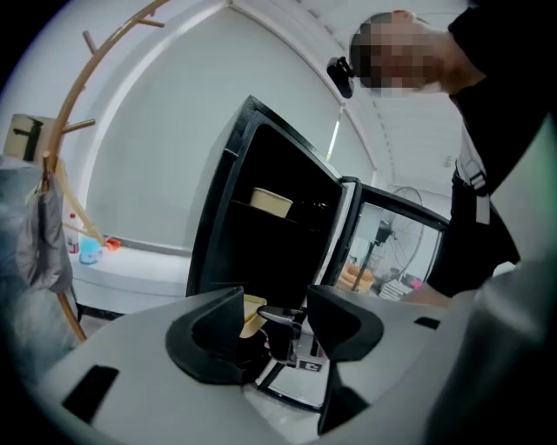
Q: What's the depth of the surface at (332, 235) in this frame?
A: about 39.4 cm
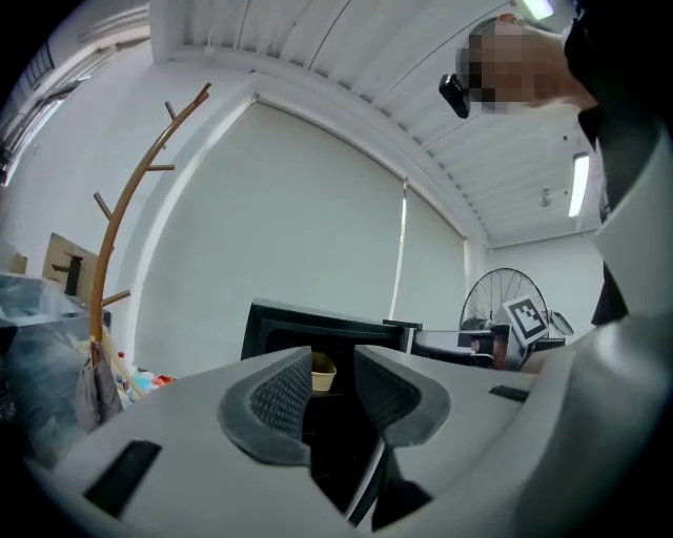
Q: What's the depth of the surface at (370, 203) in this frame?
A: about 134.0 cm
